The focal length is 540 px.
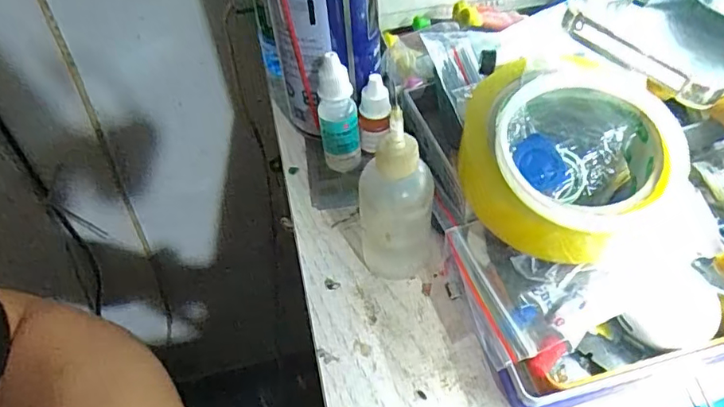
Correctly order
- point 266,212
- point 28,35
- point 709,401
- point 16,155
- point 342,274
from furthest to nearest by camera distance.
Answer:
point 266,212, point 16,155, point 28,35, point 342,274, point 709,401

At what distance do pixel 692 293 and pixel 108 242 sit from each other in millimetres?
681

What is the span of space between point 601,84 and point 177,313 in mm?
785

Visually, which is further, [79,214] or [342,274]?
[79,214]

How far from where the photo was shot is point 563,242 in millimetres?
244

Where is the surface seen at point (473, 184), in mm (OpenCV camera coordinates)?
(55, -9, 260)

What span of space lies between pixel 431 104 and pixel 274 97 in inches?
5.54

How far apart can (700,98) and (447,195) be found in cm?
12.6

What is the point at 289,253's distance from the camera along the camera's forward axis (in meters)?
0.813

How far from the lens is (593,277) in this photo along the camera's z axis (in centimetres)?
24.4

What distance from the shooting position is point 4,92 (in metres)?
0.532

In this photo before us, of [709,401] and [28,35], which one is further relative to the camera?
[28,35]

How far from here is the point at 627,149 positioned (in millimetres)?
252

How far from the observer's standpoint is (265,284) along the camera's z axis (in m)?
0.864

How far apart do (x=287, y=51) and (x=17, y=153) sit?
1.331 feet

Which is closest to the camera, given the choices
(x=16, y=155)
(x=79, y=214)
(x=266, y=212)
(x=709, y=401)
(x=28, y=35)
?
(x=709, y=401)

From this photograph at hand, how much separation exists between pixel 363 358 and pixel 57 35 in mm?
431

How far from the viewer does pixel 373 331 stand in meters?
0.270

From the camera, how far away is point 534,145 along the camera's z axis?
0.847 ft

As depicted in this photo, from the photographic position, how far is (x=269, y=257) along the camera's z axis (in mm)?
819

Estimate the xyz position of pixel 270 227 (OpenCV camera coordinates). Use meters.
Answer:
(-0.126, 0.034, 0.761)

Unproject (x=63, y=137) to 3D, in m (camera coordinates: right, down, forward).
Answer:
(-0.310, -0.069, 0.583)

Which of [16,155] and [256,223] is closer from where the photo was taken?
[16,155]
